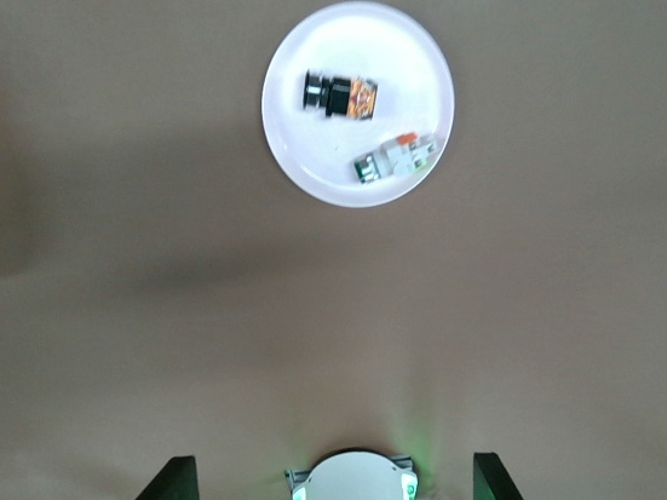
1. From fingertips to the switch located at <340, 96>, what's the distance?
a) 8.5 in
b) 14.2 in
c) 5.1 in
b)
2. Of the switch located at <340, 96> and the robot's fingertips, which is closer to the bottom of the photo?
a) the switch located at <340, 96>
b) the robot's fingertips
b)
